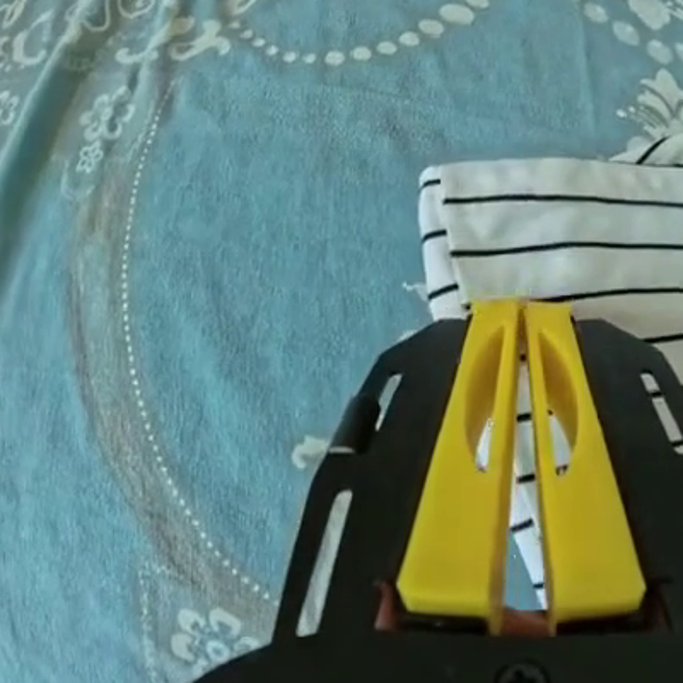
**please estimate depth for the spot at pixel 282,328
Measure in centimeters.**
Roughly 31.0 centimeters.

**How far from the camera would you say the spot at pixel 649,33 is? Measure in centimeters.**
Roughly 33.4 centimeters.

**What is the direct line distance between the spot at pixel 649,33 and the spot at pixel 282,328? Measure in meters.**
Roughly 0.428 meters.

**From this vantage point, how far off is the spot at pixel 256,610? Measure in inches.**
Roughly 10.7 inches.

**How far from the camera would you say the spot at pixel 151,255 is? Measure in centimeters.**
Roughly 33.7 centimeters.

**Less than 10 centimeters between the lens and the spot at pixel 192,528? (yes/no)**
No.

